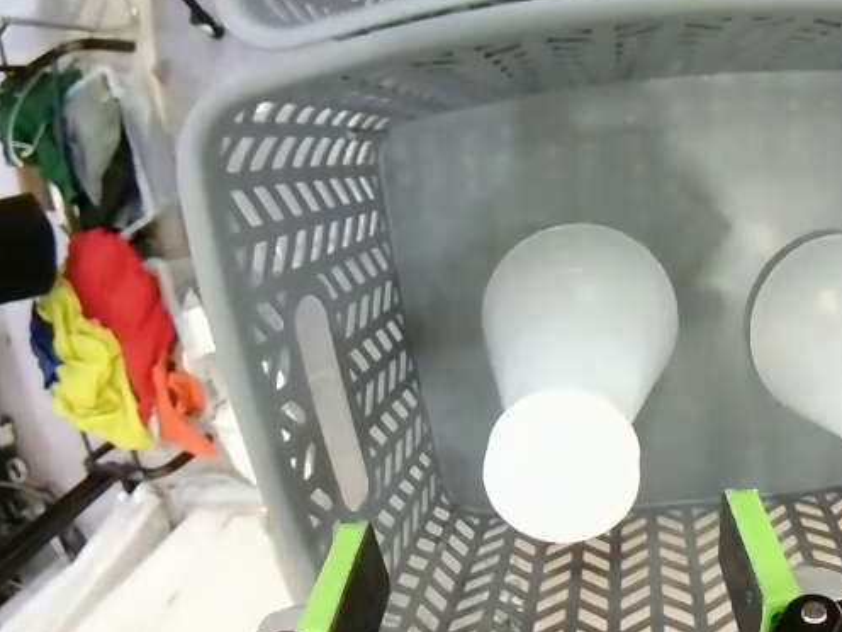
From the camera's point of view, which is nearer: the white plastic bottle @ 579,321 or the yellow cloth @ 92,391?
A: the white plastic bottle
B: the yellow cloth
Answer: A
